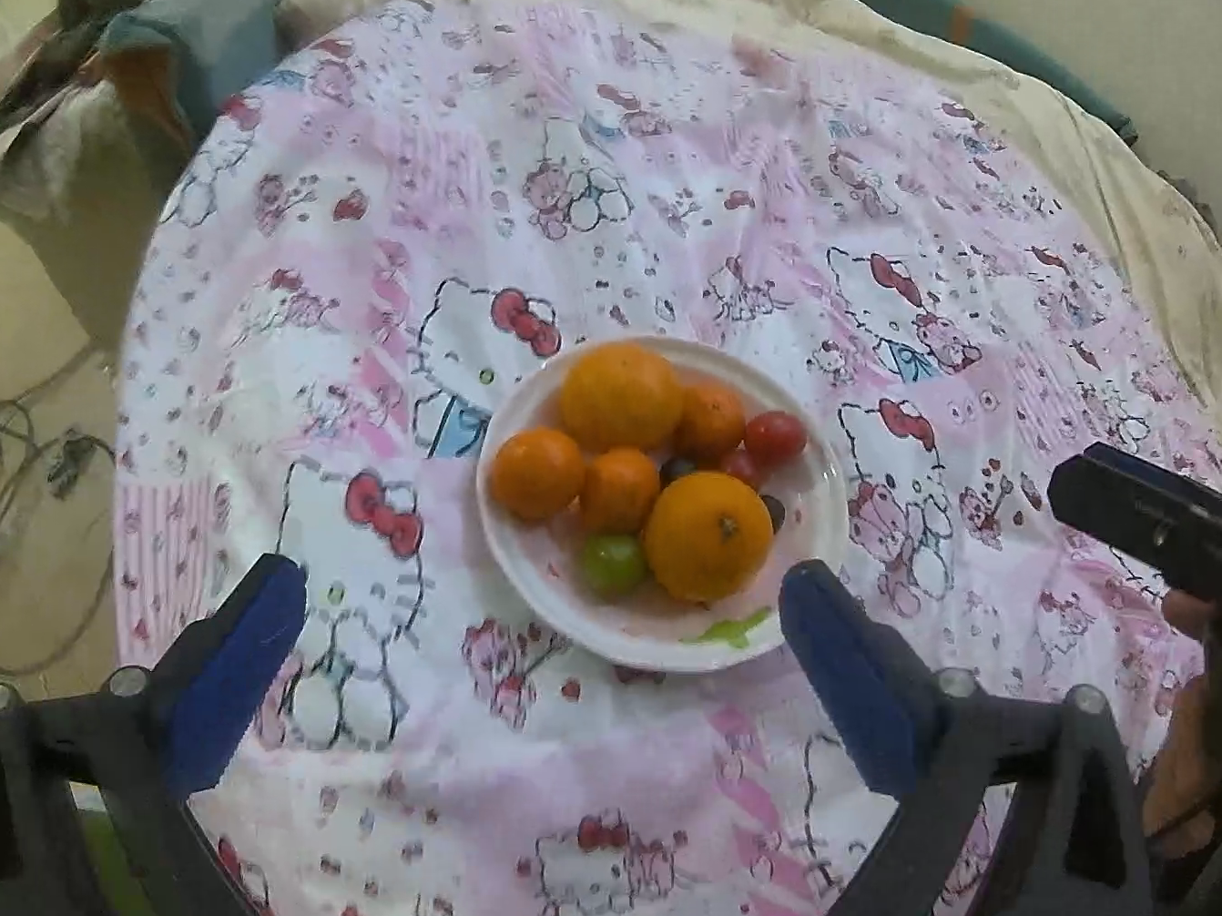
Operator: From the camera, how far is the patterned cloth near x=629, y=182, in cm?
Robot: 43.2 cm.
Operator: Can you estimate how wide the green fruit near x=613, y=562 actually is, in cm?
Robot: 3.2 cm.
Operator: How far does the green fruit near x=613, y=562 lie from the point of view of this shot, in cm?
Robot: 25.0 cm.
